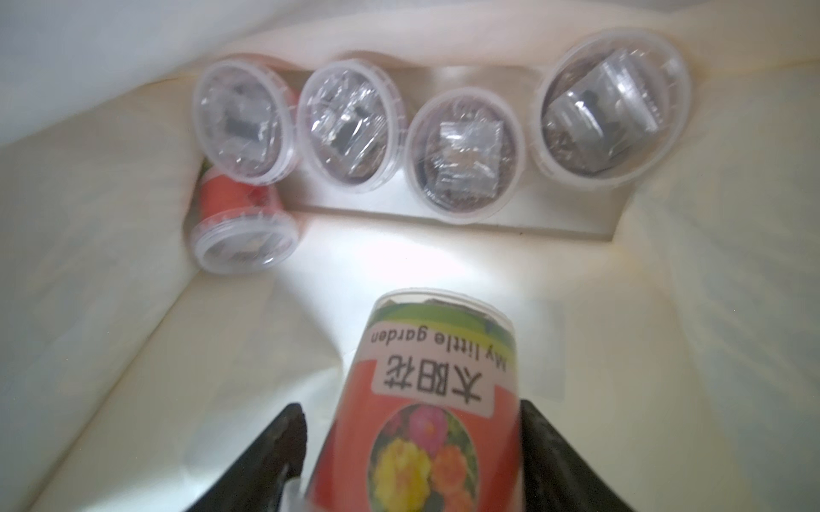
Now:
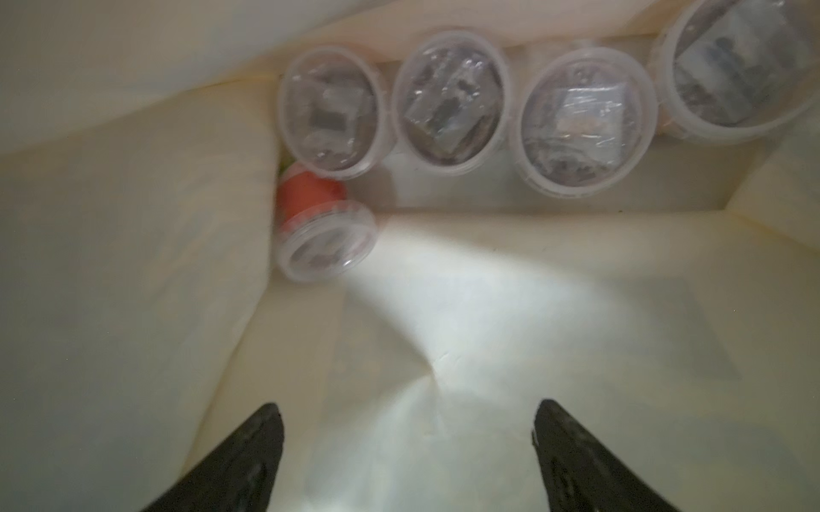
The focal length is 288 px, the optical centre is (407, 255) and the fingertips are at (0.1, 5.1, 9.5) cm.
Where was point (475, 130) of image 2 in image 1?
[372, 154]
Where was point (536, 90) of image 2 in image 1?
[426, 120]
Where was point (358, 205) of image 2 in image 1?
[272, 211]
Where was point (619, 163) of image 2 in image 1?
[496, 195]
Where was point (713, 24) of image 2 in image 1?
[585, 75]
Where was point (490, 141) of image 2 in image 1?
[382, 165]
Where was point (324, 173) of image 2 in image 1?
[239, 178]
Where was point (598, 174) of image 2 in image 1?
[480, 203]
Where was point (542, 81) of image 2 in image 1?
[431, 112]
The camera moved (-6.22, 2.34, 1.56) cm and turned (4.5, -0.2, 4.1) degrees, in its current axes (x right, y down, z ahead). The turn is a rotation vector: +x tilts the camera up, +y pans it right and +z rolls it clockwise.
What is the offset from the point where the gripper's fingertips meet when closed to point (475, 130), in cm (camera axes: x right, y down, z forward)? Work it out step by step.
In image 1: (372, 154)
Lens distortion: small
Without the rotation = (372, 154) rotated by (-4.5, 0.2, -4.1) degrees = (368, 181)
Parallax in x = 368 − 475 = -107 px
Pixels from centre = 368 − 407 = -39 px
Depth = (focal length × move right − pixels from centre × move ahead) / parallax = (288 × (-6.22) − (-39) × 1.56) / (-107) = (-1791.36 − (-60.84)) / (-107) = -1730.52 / (-107) = 16.2 cm
Right of the camera ≈ 3.8 cm
Down from the camera ≈ -6.6 cm
From the fingertips = (right, down, depth) − fingertips = (3.8, -6.6, 16.2) − (0.1, 5.1, 9.5) = (3.7, -11.7, 6.7) cm
Between the fingers? no
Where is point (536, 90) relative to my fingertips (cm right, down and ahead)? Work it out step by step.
In image 1: (426, 120)
Lens distortion: small
Without the rotation = (426, 120) rotated by (-4.5, 0.2, -4.1) degrees = (418, 146)
Parallax in x = 418 − 536 = -118 px
Pixels from centre = 418 − 407 = 11 px
Depth = (focal length × move right − pixels from centre × move ahead) / parallax = (288 × (-6.22) − 11 × 1.56) / (-118) = (-1791.36 − 17.16) / (-118) = -1808.52 / (-118) = 15.3 cm
Right of the camera ≈ 6.9 cm
Down from the camera ≈ -8.2 cm
From the fingertips = (right, down, depth) − fingertips = (6.9, -8.2, 15.3) − (0.1, 5.1, 9.5) = (6.8, -13.3, 5.8) cm
Between the fingers? no
